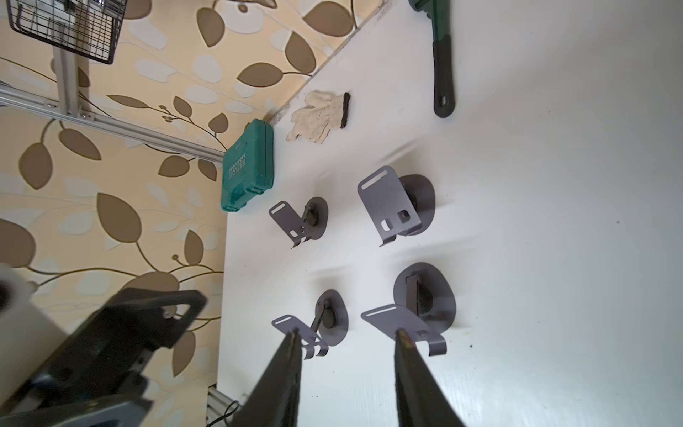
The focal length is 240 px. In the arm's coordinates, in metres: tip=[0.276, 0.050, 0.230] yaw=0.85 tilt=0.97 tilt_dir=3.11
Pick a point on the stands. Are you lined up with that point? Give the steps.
Stands: pixel (397, 205)
Going straight down, the gripper lands at: (493, 299)
Gap right in the picture ≈ -0.086 m
Gap up in the picture ≈ 0.103 m
Picture right, in the arm's axes = (cos(yaw), sin(yaw)) = (cos(0.85), sin(0.85)) = (0.660, 0.751)
Picture up, in the arm's axes = (-sin(yaw), cos(yaw)) = (-0.751, 0.660)
Move = gap right × picture right + gap up × picture up = -0.086 × (0.660, 0.751) + 0.103 × (-0.751, 0.660) = (-0.134, 0.003) m
Goal = tip + move = (0.276, 0.050) + (-0.134, 0.003) = (0.142, 0.053) m
Distance to move = √((-0.134)² + 0.003²) = 0.134 m
Lined up (within 0.02 m)? 0.134 ≥ 0.02, so no
